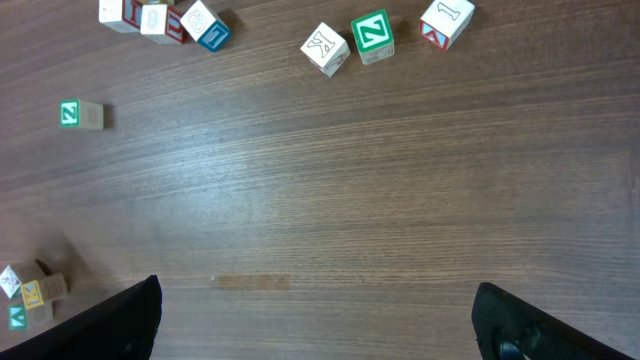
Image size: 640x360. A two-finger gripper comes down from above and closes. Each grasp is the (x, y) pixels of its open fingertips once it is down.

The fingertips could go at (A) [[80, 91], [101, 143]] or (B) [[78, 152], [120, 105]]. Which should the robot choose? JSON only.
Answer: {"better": "A", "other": "slips"}

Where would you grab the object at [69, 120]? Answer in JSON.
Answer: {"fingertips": [[70, 140], [108, 90]]}

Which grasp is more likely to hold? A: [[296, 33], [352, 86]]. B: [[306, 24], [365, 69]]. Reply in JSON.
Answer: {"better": "A", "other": "blocked"}

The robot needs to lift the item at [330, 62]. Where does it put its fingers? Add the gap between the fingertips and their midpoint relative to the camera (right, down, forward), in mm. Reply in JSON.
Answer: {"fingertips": [[305, 34], [352, 75]], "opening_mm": 62, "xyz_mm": [11, -116, 302]}

